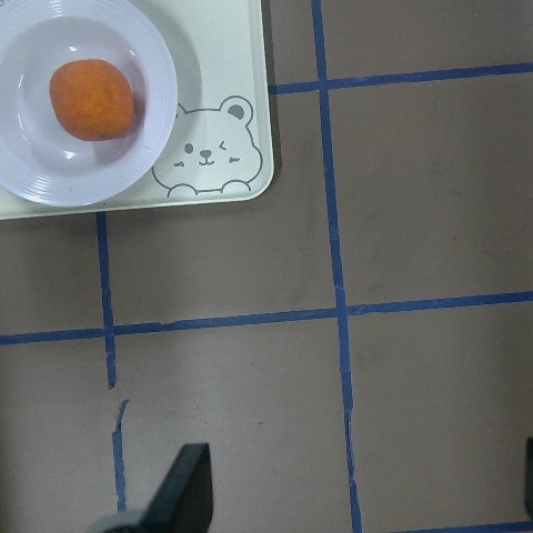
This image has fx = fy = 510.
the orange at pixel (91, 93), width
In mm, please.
Probably around 72 millimeters.

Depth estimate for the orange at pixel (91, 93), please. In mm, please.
469 millimeters.

